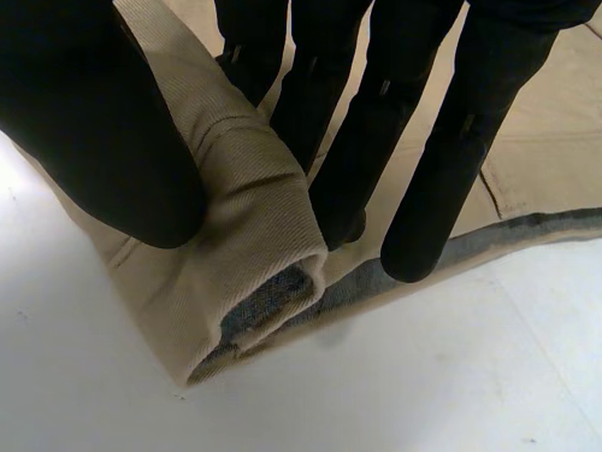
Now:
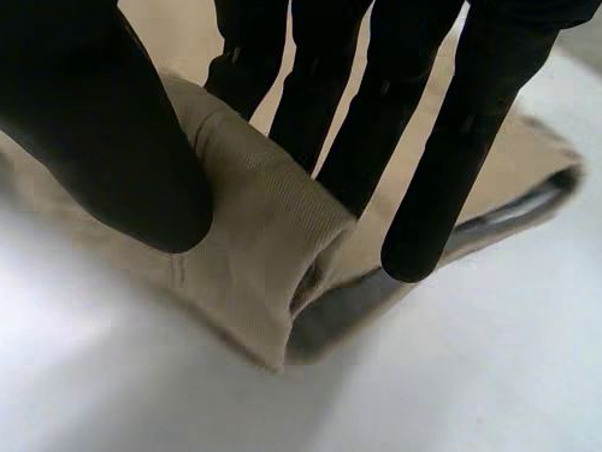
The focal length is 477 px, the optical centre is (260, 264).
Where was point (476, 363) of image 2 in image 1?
[550, 370]
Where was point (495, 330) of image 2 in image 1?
[584, 339]
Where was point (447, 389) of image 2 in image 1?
[508, 390]
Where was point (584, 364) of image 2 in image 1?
out of view
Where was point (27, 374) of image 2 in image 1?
[21, 226]
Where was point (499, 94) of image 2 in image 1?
on the gripper
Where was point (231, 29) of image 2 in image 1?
on the gripper
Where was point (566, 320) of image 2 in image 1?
out of view
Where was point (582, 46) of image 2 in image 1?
out of view
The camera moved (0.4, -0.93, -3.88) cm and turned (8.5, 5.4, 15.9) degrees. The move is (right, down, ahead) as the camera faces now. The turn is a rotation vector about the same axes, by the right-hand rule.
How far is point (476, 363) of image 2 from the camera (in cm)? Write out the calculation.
In image 1: (550, 370)
Lens distortion: small
With the camera's turn undone = (550, 370) rotated by (-8.5, -5.4, -15.9) degrees = (526, 361)
Disparity in x = 526 - 476 = 50 px
Pixels from centre = 526 - 260 = 266 px
Depth = (focal length * move right - pixels from centre * move ahead) / disparity = (477 * 0.4 - 266 * (-3.88)) / 50 = (190.8 - (-1032.08)) / 50 = 1222.88 / 50 = 24.5 cm
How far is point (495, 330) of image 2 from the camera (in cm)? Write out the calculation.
In image 1: (584, 339)
Lens distortion: small
With the camera's turn undone = (584, 339) rotated by (-8.5, -5.4, -15.9) degrees = (545, 323)
Disparity in x = 545 - 495 = 50 px
Pixels from centre = 545 - 260 = 285 px
Depth = (focal length * move right - pixels from centre * move ahead) / disparity = (477 * 0.4 - 285 * (-3.88)) / 50 = (190.8 - (-1105.8)) / 50 = 1296.6 / 50 = 25.9 cm
